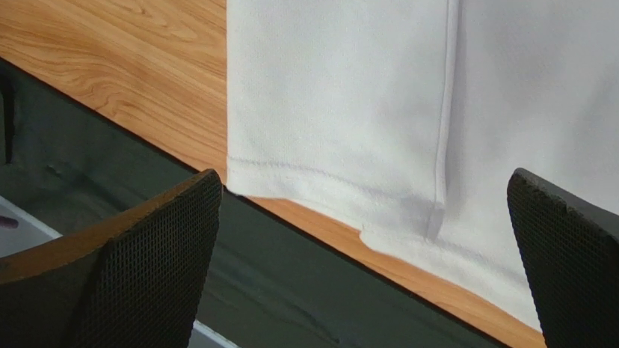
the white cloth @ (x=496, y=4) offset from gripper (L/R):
right 5.2 cm
